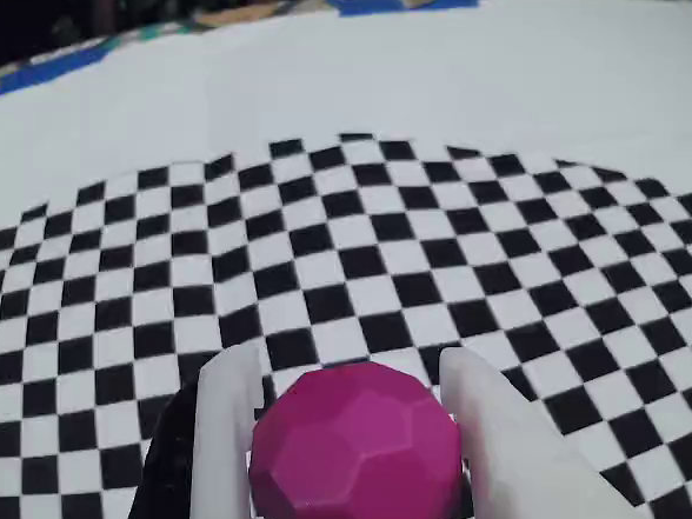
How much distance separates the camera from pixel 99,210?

approximately 346 mm

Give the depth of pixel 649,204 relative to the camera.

approximately 328 mm

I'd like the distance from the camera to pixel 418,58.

approximately 454 mm

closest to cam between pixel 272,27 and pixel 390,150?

pixel 390,150

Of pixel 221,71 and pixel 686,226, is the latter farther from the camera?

no

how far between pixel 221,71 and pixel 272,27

approximately 82 mm

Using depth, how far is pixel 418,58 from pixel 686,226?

approximately 234 mm

